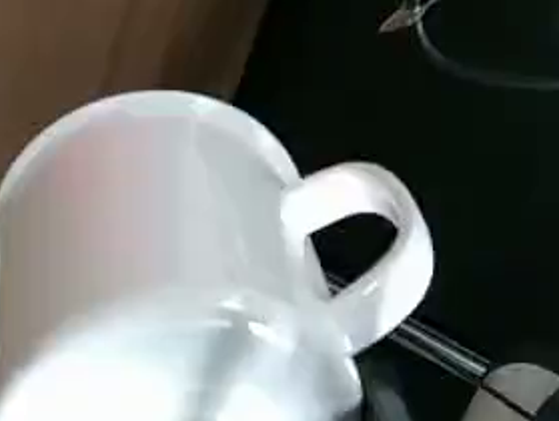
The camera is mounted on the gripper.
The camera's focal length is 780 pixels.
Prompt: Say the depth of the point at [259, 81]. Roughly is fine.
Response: It's roughly 1.4 m from the lens.

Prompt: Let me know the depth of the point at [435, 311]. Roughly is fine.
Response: It's 1.4 m away.

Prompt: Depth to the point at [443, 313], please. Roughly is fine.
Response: Looks like 1.4 m.

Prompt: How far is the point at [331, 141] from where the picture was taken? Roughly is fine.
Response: Maybe 1.4 m.

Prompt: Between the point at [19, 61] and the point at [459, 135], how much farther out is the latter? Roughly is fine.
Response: About 0.5 m further away.

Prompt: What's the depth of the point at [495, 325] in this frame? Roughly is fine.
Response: I'd estimate 1.4 m.

